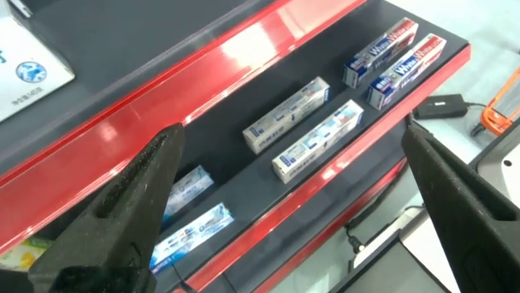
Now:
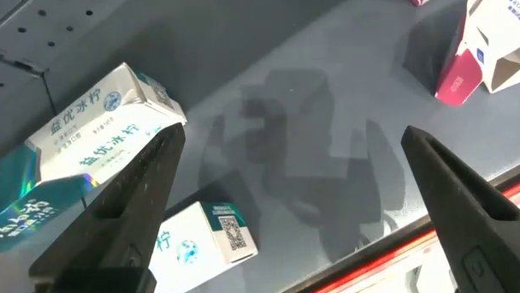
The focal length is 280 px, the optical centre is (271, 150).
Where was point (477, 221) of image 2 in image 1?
on the gripper
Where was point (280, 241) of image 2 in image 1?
[102, 64]
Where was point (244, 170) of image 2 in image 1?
[79, 31]
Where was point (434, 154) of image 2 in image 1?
on the gripper
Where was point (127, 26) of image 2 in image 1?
out of view
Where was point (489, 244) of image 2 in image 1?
on the gripper
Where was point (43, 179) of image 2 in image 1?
out of view
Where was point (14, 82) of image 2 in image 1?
out of view
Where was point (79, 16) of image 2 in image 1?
out of view
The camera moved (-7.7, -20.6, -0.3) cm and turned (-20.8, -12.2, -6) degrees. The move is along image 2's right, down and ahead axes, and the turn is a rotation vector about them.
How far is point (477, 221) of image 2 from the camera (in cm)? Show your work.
Same point in image 1: it moves with the camera, so can't triangulate
Estimated depth ~ 7.9 cm
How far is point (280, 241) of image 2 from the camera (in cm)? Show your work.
Same point in image 1: (102, 64)
Lens distortion: small
Corrected for the turn = (102, 64) rotated by (20.8, 12.2, 6) degrees = (166, -68)
Shift in y = -68 - 241 = -309 px
Pixels from centre = -68 - 150 = -218 px
Depth = (focal length * move down - pixels from centre * move ahead) / shift = (280 * (-20.6) - (-218) * (-0.3)) / (-309) = (-5768 - 65.4) / (-309) = -5833.4 / (-309) = 18.9 cm
